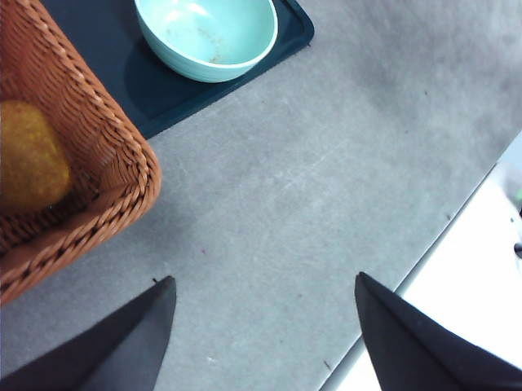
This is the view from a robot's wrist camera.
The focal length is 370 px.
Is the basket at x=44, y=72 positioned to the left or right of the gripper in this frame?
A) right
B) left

B

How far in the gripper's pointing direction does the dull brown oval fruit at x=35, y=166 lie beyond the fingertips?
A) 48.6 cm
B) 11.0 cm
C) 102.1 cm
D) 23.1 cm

B

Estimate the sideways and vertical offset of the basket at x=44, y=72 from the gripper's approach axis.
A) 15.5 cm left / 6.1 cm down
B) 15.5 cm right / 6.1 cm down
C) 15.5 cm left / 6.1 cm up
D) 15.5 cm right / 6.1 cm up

C

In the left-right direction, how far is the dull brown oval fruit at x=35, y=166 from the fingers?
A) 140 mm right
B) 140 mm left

B

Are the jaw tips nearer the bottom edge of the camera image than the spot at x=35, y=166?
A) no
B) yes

B

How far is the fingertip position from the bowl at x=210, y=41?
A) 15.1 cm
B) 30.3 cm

B

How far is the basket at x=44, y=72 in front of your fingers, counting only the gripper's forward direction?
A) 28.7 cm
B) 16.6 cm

B

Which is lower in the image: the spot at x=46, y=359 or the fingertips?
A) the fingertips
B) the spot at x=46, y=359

B

